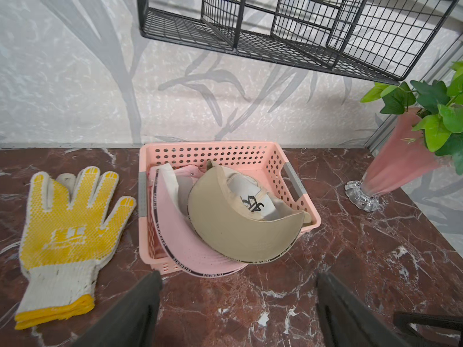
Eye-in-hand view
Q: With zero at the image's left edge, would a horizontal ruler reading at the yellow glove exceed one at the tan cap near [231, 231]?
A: No
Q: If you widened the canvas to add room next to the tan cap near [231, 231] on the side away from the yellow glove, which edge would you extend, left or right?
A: Right
